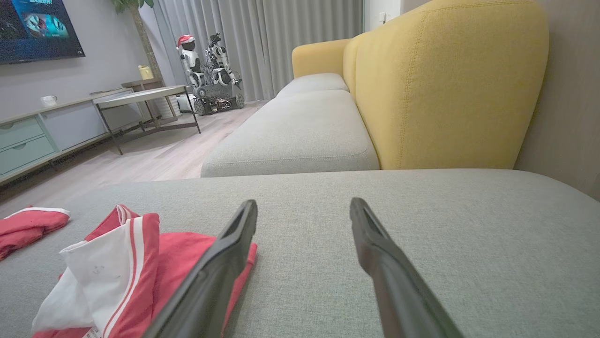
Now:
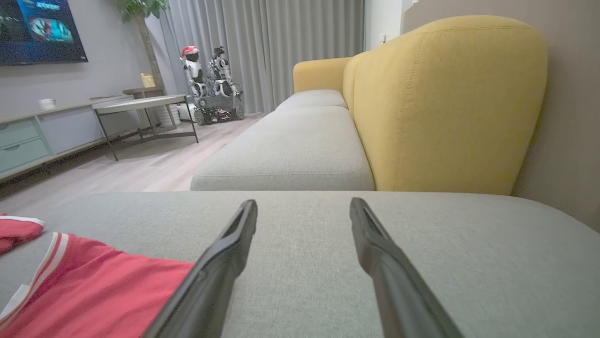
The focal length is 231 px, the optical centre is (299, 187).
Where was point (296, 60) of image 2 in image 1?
[294, 44]
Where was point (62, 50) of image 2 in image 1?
[58, 46]
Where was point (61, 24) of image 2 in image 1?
[55, 19]
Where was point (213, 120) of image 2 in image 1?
[214, 110]
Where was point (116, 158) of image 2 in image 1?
[121, 152]
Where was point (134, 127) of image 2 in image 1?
[136, 120]
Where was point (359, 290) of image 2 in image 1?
hidden
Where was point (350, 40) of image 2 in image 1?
[349, 22]
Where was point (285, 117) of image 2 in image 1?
[288, 103]
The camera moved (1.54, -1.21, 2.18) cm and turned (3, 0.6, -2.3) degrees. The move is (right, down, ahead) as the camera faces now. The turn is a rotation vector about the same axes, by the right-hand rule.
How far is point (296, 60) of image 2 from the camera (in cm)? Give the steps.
In image 1: (294, 44)
Lens distortion: small
With the camera's turn undone = (294, 44) rotated by (-3, -0.6, 2.3) degrees = (297, 60)
Disparity in x = 297 - 296 = 1 px, too small to triangulate
Estimated depth ≈ 351.0 cm
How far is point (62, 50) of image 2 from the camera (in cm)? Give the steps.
In image 1: (58, 46)
Lens distortion: too large to triangulate
Estimated depth ≈ 208.0 cm
